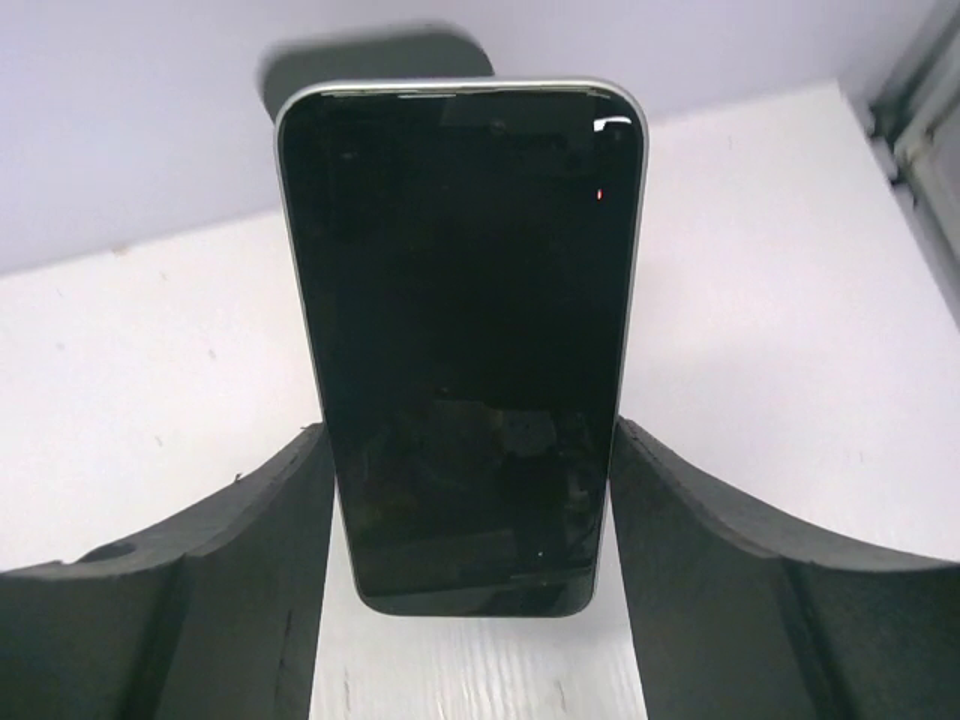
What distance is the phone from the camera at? 11.8 cm
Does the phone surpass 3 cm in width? yes
